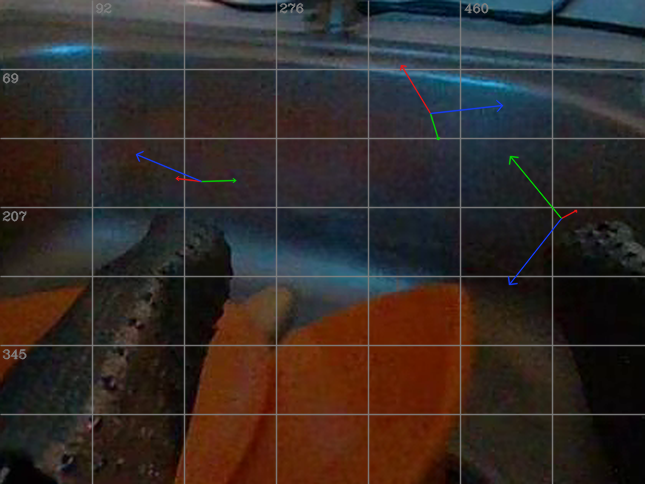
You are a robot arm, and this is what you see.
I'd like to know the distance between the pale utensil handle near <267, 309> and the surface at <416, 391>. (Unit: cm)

About 17.4 centimeters

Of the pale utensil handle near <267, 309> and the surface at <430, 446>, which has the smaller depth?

The surface at <430, 446>

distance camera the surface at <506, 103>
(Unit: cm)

About 35.3 centimeters

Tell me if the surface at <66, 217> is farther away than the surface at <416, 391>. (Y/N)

Y

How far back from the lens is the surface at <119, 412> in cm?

About 6.4 centimeters

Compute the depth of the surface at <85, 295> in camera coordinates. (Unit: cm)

About 7.3 centimeters

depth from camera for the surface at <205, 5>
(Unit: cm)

About 46.3 centimeters

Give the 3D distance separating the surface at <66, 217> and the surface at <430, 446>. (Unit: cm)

About 33.8 centimeters

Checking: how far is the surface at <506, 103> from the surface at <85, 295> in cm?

About 32.3 centimeters

